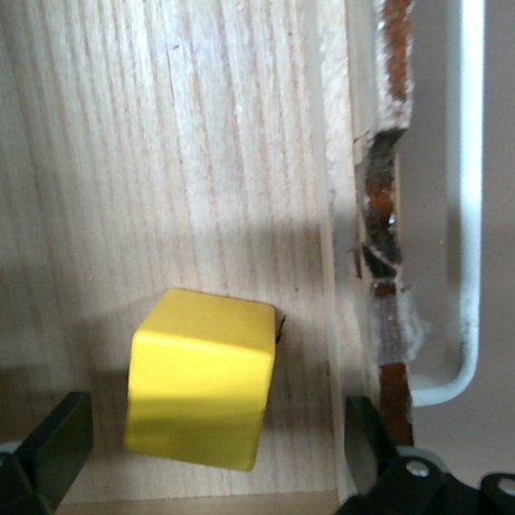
From the wrist cam's point of view, where is the yellow block relative to the gripper's aim, horizontally and vertically (millimetres)?
5mm left; 30mm up
What about the white handle, within 100mm of the jaw tips? Write 1 for yes and 0 for no.
1
